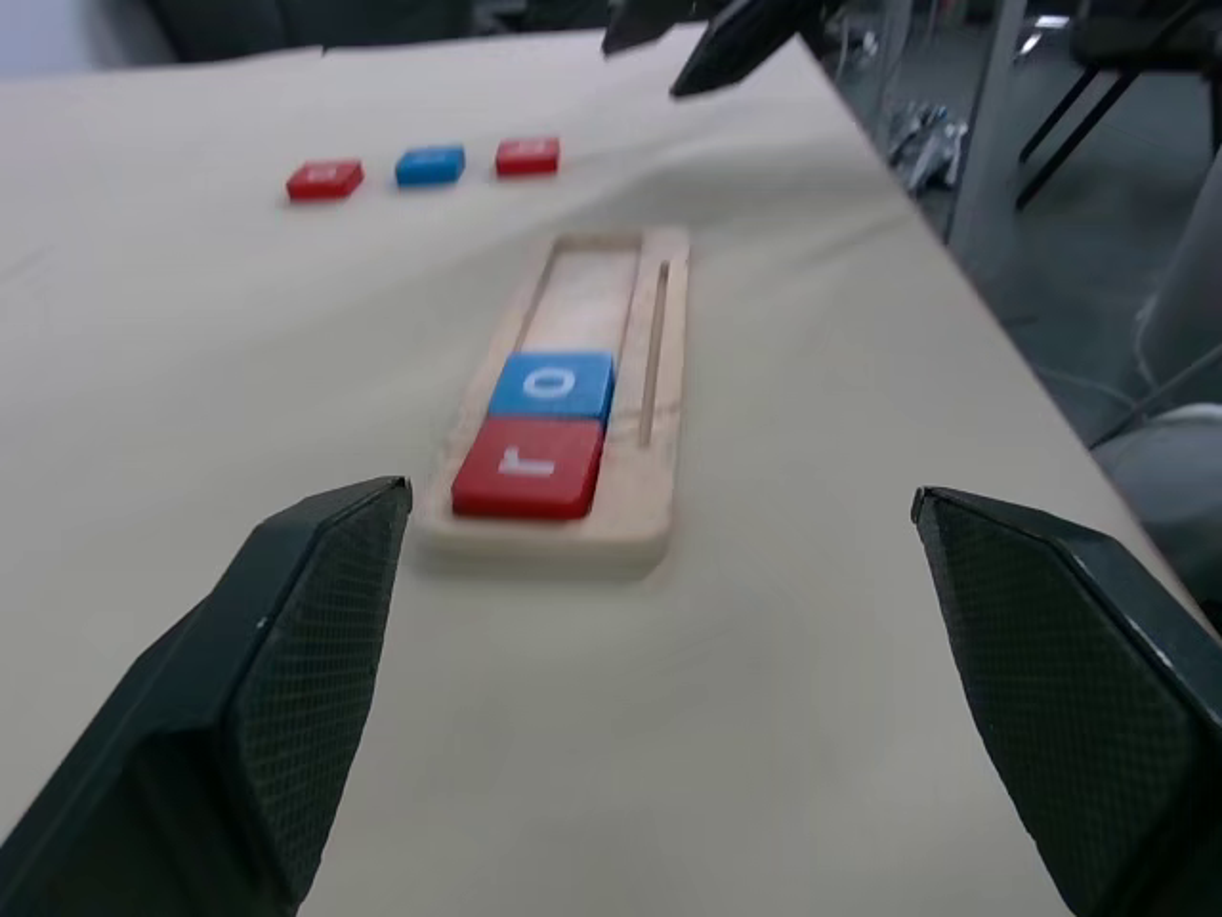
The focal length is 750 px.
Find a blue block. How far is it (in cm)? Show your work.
Position in the image: (541, 383)
Edges: (499, 380), (611, 389)
Apparent size = √((611 - 499)² + (389 - 380)²) = 112 px
Real size ≈ 3.2 cm
Distance from the camera = focal length · real size / apparent size = 750 · 3.2 / 112 = 21.4 cm
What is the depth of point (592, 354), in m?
0.216
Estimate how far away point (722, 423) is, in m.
0.210
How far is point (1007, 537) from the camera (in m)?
0.081
